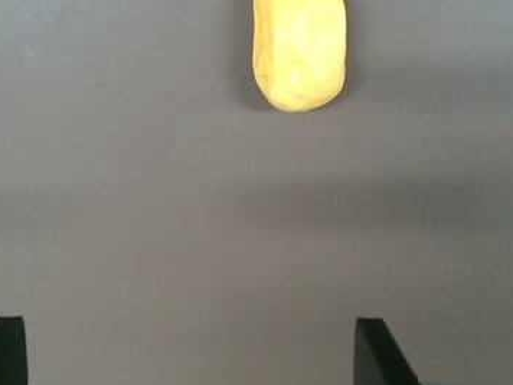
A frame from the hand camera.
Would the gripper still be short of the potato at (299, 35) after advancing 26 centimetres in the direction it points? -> No
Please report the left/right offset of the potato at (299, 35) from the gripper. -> Right by 5.3 centimetres
